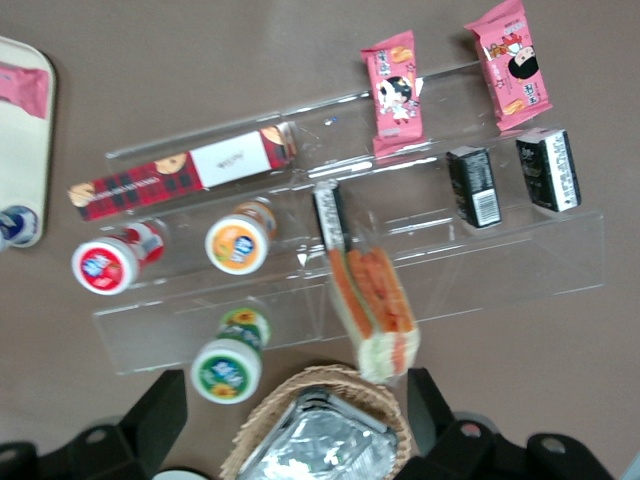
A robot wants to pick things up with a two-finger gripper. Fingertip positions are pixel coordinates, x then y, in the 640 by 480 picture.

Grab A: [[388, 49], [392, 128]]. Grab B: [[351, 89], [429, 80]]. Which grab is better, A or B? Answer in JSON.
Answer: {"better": "B", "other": "too_narrow"}

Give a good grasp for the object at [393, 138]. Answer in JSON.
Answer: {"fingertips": [[362, 103], [422, 92]]}

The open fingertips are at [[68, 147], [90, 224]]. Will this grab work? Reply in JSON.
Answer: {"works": false, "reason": "slips"}

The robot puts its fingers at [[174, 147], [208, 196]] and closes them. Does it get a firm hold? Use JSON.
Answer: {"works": true}

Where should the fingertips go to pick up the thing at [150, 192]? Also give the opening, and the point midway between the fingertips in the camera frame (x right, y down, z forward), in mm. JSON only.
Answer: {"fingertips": [[177, 146], [197, 199]], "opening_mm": 62, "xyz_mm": [-152, -75, 426]}

